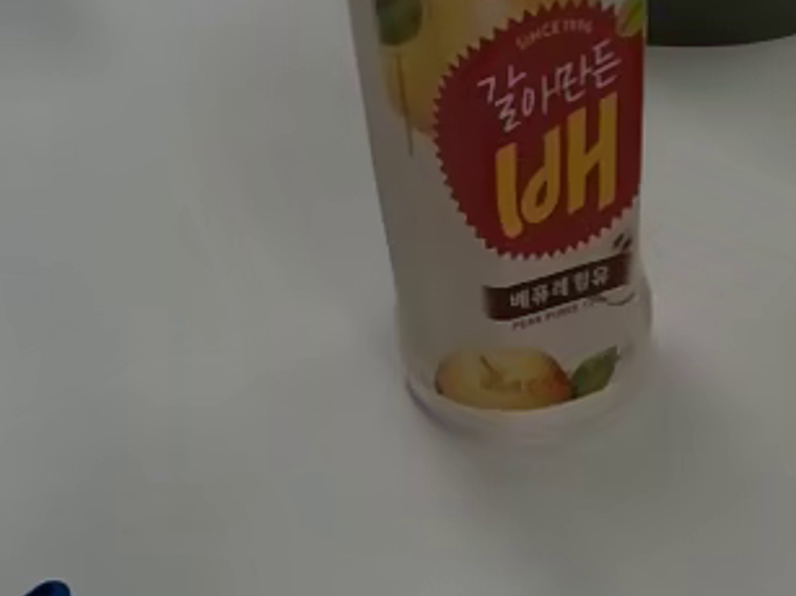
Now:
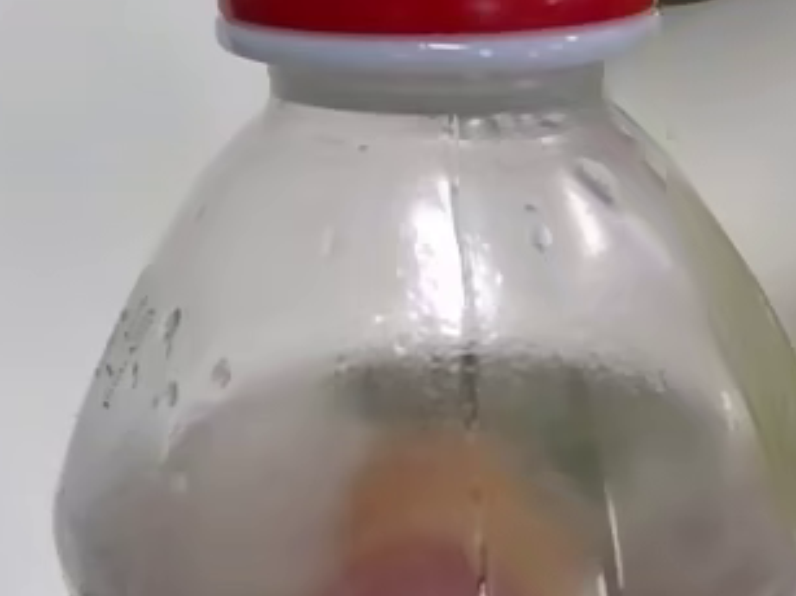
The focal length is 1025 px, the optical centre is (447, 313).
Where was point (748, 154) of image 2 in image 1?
out of view
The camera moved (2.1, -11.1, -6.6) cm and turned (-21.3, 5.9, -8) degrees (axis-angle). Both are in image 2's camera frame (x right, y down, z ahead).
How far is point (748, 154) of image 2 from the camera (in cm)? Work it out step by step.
Same point in image 1: out of view, so can't triangulate
Depth ~ 39.8 cm
